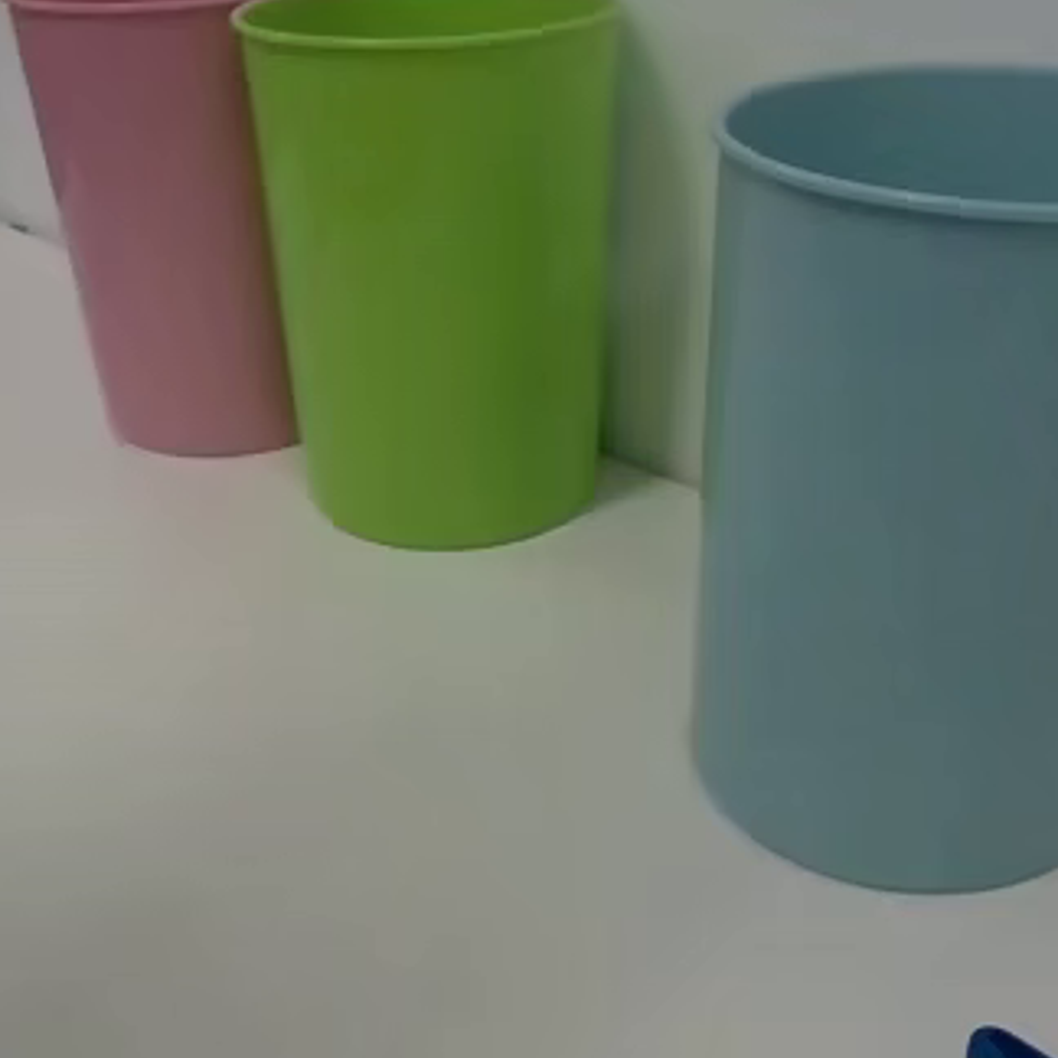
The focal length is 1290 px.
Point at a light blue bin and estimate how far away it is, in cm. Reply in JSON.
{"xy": [964, 416], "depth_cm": 32.4}
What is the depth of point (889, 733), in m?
0.390
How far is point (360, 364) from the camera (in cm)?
56.8
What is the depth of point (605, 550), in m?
0.611
